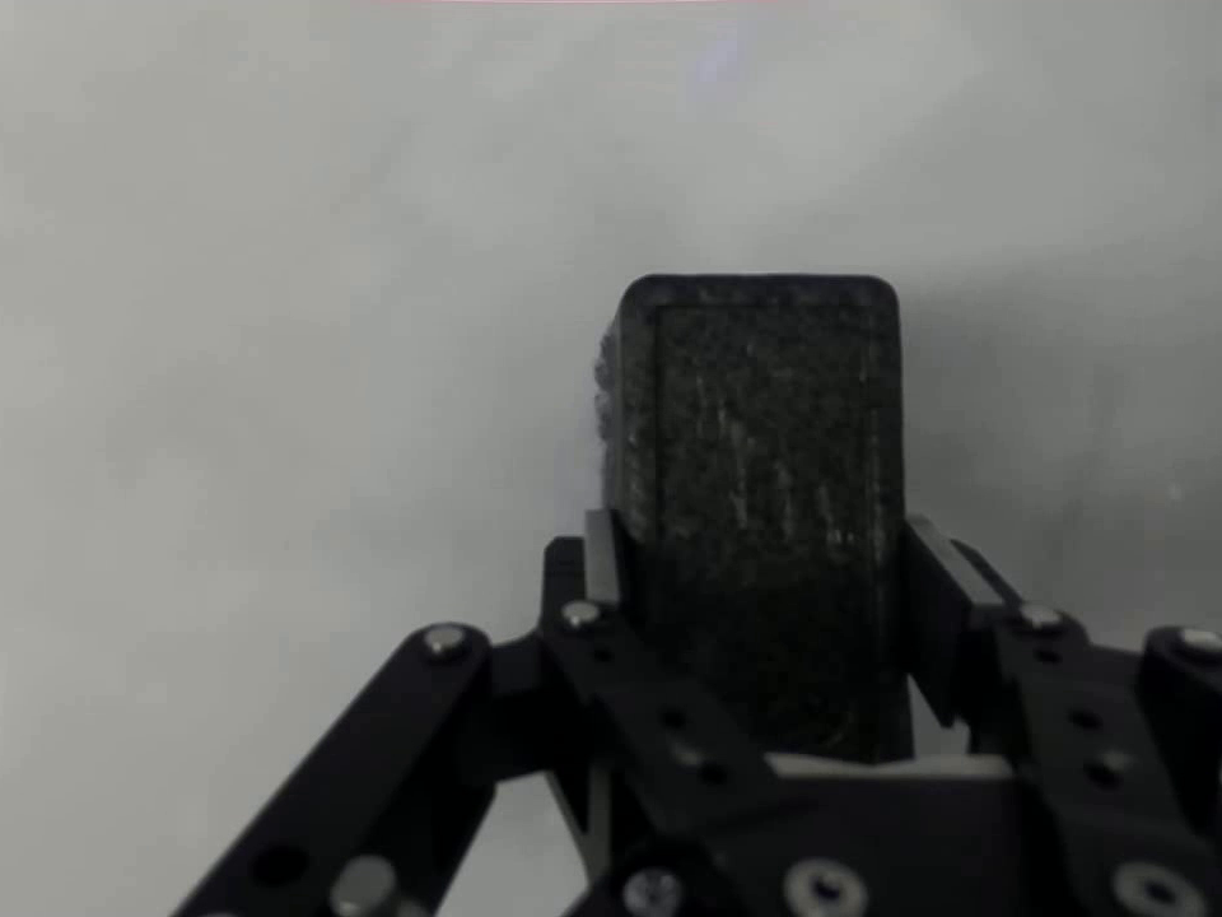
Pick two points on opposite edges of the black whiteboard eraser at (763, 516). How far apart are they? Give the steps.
Physical size ≈ 5.1 cm
Opposite edges: (620, 519), (901, 514)
Apparent size = √((901 − 620)² + (519 − 514)²) = 281 px
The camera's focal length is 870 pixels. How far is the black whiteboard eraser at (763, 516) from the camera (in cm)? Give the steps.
Distance = focal length × physical size / apparent size = 870 × 5.1 / 281 = 15.8 cm
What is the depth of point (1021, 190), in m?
0.243
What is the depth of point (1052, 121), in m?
0.245
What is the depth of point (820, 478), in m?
0.157
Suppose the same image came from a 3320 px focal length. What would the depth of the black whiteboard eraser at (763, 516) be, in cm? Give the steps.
Distance = focal length × physical size / apparent size = 3320 × 5.1 / 281 = 60.3 cm
